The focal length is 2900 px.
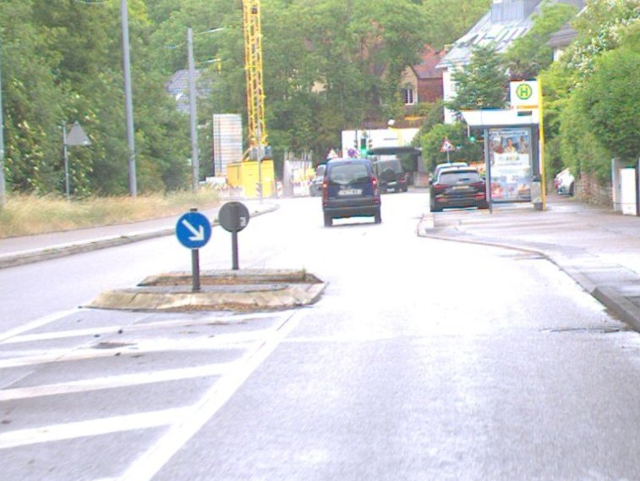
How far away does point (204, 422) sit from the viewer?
17.3m

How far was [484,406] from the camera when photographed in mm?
18068

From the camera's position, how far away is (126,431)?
16618mm

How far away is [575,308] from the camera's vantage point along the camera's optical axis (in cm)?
2966

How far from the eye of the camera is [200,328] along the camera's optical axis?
26886mm

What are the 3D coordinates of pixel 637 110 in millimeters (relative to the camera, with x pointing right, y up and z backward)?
(7524, 3054, -68330)

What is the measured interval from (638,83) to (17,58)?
1677 centimetres

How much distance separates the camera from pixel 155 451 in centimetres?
1547

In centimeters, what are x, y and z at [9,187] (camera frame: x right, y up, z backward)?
(-746, 127, -7045)

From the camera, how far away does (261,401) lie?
1873 cm

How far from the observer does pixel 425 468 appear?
14.5 m

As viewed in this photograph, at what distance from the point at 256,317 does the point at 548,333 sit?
12.1 ft

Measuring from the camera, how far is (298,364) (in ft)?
72.7

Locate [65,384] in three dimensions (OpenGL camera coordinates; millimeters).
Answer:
(-1756, -984, -20189)
